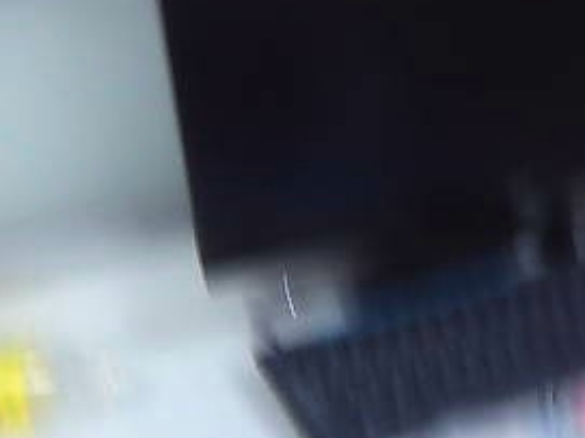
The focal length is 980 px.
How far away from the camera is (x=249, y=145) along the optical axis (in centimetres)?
72.7

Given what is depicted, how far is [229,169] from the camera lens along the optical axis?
0.730m

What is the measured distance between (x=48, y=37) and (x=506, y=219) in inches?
17.25

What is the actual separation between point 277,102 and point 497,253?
0.879ft

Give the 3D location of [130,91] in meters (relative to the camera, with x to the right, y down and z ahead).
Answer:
(-0.133, -0.105, 0.799)

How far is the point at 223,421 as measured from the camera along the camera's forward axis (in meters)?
0.727

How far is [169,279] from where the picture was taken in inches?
33.39

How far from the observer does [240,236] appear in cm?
75.3

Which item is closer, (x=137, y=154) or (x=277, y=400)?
(x=277, y=400)

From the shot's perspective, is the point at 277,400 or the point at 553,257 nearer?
the point at 277,400

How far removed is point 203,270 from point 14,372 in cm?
15.4

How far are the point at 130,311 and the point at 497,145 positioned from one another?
33.9 cm

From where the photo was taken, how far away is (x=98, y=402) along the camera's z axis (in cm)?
76.5

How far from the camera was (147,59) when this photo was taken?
2.602 ft

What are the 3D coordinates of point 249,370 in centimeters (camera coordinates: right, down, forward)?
(-3.4, 11.8, 78.6)

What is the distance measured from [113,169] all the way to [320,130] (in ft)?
0.623

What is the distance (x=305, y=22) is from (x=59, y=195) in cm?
26.0

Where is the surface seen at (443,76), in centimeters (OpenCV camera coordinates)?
(11.8, -11.1, 75.8)

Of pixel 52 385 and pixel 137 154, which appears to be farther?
pixel 137 154

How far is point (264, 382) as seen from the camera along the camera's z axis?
2.518 ft

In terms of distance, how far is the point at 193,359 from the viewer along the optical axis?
2.667 feet
